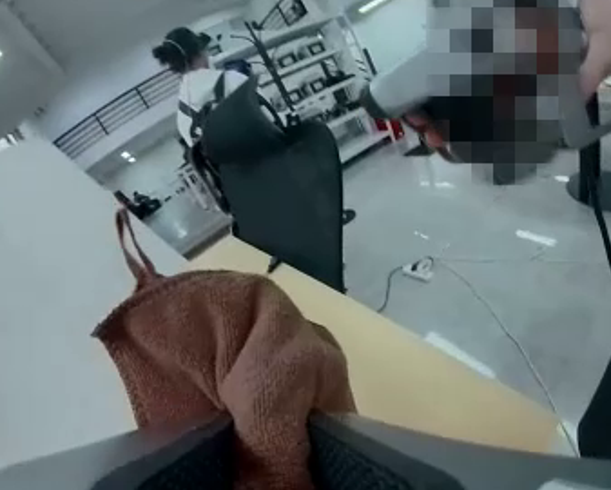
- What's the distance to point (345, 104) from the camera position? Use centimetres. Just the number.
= 370.6
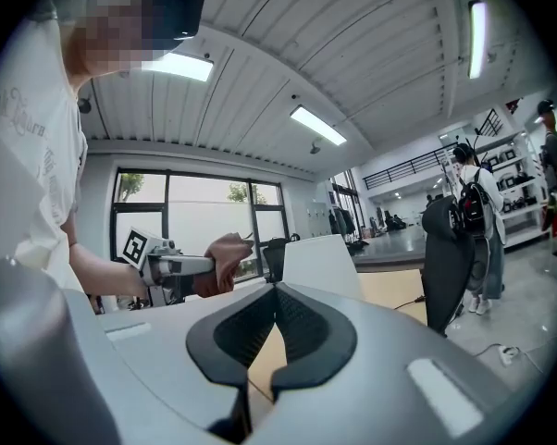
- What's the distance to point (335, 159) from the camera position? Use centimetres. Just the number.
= 332.8
